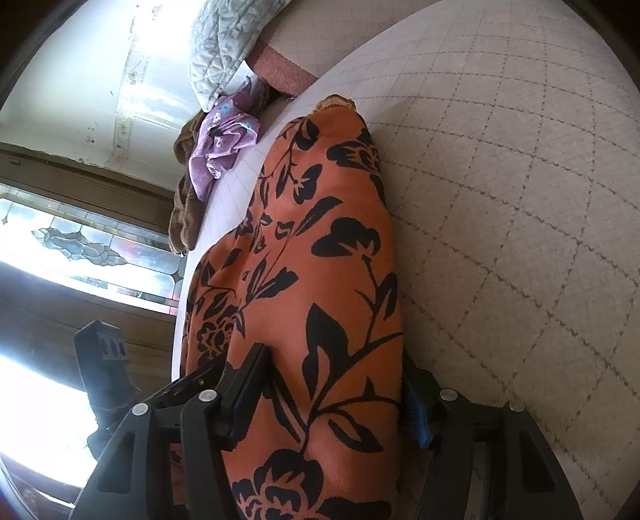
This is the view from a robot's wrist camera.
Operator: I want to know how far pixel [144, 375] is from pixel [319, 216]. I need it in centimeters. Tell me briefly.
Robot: Close to 107.1 cm.
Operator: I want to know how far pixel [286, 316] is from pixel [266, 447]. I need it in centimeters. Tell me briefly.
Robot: Close to 6.5 cm.
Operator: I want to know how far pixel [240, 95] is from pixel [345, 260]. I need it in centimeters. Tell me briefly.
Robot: Close to 52.2 cm.
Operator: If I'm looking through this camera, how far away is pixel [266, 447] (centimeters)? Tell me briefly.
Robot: Around 9.4 cm.
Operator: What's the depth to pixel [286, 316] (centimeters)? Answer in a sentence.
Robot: The depth is 10.7 cm.
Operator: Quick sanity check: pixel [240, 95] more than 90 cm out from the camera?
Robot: no
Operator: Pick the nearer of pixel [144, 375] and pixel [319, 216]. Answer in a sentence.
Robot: Pixel [319, 216] is nearer the lens.
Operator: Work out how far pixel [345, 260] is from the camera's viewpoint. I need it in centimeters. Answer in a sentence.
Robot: I'd say 10.2 cm.
